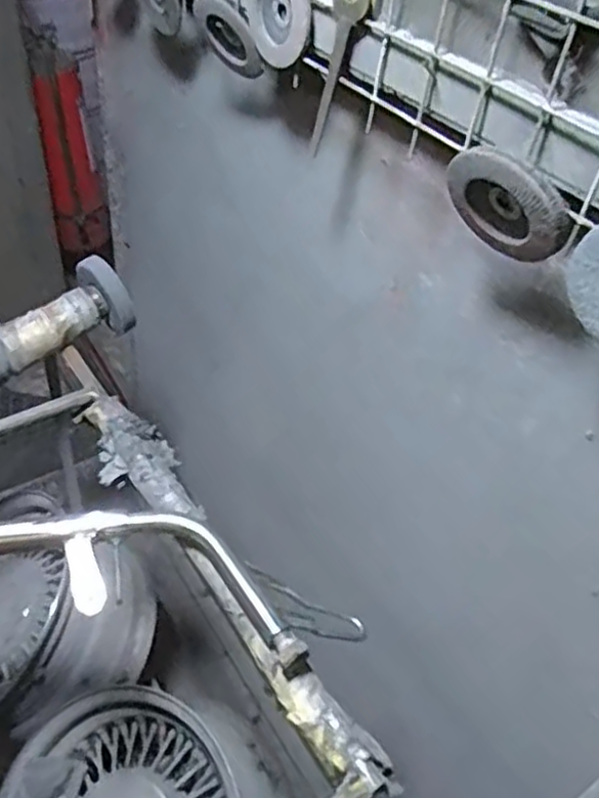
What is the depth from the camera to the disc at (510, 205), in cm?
51.7
